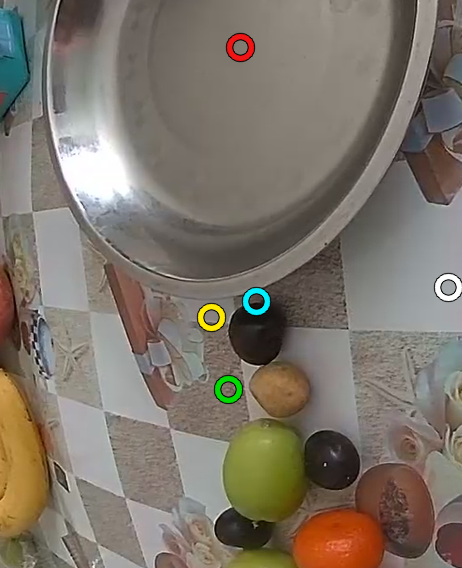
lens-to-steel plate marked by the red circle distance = 23cm
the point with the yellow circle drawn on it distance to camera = 27cm
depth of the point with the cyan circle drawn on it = 25cm
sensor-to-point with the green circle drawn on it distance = 27cm
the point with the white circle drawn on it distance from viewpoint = 19cm
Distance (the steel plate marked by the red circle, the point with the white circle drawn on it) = 14cm
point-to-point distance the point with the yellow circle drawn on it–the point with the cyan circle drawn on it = 3cm
